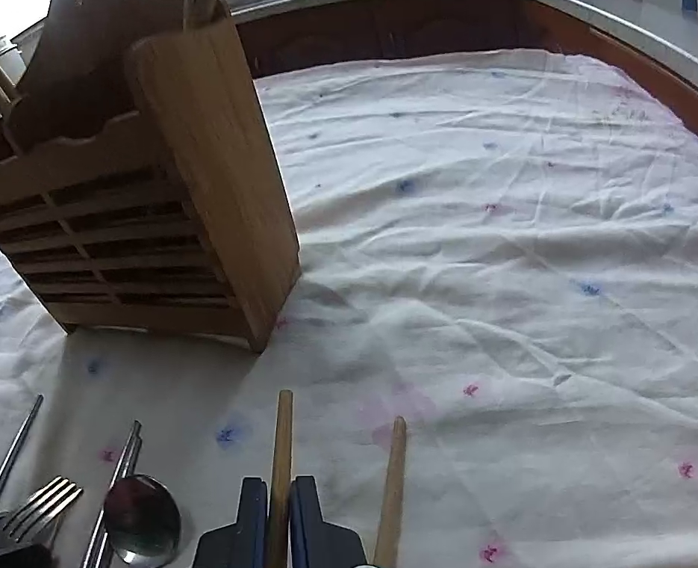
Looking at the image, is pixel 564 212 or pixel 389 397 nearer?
pixel 389 397

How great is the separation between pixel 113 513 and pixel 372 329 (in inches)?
5.14

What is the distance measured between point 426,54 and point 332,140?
3.003ft

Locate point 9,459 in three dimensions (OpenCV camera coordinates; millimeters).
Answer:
(-172, 83, 174)

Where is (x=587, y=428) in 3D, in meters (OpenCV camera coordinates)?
(0.090, 0.048, 0.148)

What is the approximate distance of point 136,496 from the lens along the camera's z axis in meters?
0.137

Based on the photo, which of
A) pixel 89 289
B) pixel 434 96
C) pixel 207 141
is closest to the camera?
pixel 207 141

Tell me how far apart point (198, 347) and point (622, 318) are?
19.9 cm

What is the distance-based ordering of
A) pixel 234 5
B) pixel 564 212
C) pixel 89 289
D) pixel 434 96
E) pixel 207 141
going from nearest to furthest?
pixel 207 141, pixel 89 289, pixel 564 212, pixel 434 96, pixel 234 5

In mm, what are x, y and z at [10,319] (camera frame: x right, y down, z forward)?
(-242, 16, 267)

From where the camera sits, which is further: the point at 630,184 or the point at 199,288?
the point at 630,184

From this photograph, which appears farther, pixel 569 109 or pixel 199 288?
pixel 569 109

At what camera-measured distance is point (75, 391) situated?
0.663 ft

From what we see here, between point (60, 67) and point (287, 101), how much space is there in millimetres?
273

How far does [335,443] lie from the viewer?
0.532 ft

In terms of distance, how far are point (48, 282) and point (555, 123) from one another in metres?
0.372

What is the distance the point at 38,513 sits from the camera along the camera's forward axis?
145 millimetres

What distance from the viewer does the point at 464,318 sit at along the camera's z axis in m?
0.197

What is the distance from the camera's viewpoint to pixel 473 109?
0.363 meters

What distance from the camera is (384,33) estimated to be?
3.476ft

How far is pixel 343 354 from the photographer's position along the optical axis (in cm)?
19.4

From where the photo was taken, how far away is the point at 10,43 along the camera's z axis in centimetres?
125.1

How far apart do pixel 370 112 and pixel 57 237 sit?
285 mm
